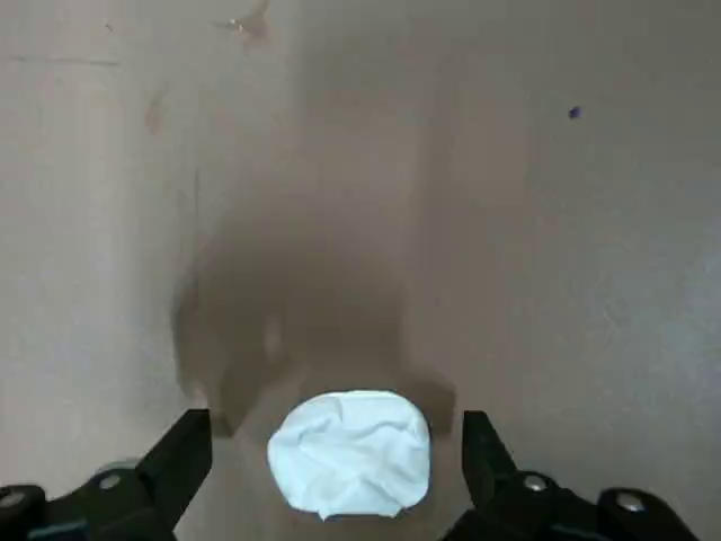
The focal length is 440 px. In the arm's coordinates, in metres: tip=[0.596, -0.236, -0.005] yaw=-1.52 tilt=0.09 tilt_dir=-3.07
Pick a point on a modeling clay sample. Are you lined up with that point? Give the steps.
Modeling clay sample: pixel (350, 450)
Where the gripper would land: (339, 418)
Gap right in the image ≈ 0.005 m
Gap up in the image ≈ 0.002 m
Image right, in the arm's axes = (cos(yaw), sin(yaw)) = (cos(-1.52), sin(-1.52)) = (0.051, -0.999)
Image up, in the arm's axes = (-sin(yaw), cos(yaw)) = (0.999, 0.051)
Move = gap right × image right + gap up × image up = 0.005 × (0.051, -0.999) + 0.002 × (0.999, 0.051) = (0.002, -0.005) m
Goal = tip + move = (0.596, -0.236) + (0.002, -0.005) = (0.598, -0.241) m
Distance to move = √(0.002² + (-0.005)²) = 0.005 m
Lined up (within 0.02 m)? 0.005 < 0.02, so yes
